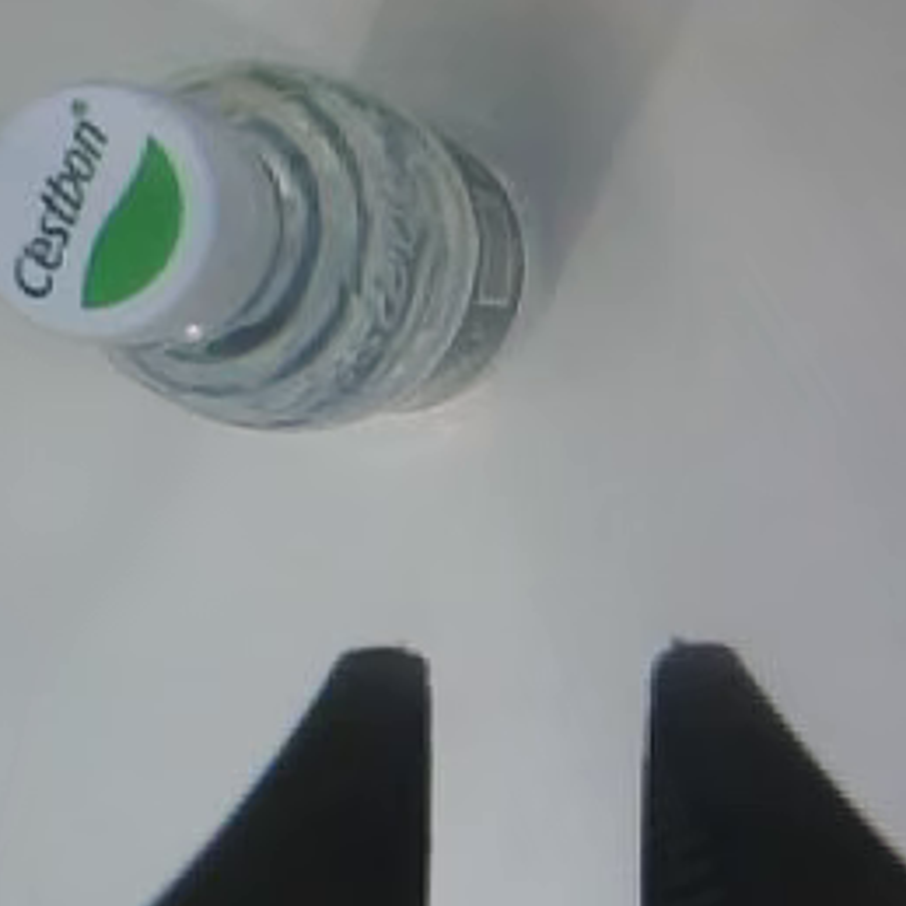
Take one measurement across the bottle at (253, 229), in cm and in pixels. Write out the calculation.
Actual size ≈ 5.5 cm
Edge pixels: (171, 396), (329, 79)
Size in the image = sqrt((329 - 171)^2 + (396 - 79)^2) = 354 px
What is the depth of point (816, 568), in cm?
36.6
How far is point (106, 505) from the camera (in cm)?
39.4
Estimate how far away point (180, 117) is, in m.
0.206
